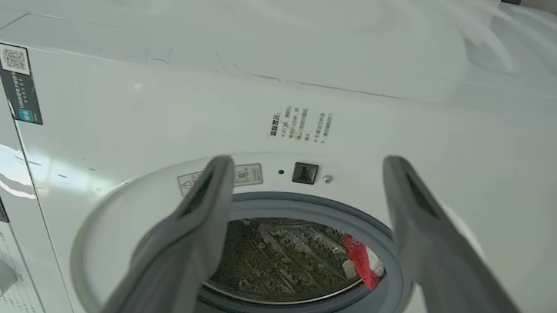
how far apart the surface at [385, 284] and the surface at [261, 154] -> 11.8 inches
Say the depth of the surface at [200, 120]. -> 11.9 inches
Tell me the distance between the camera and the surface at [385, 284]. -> 20.5 inches
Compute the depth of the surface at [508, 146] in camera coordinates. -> 12.2 inches
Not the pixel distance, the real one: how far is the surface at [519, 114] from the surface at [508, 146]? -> 1.1 inches
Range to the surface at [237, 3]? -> 16.7 inches
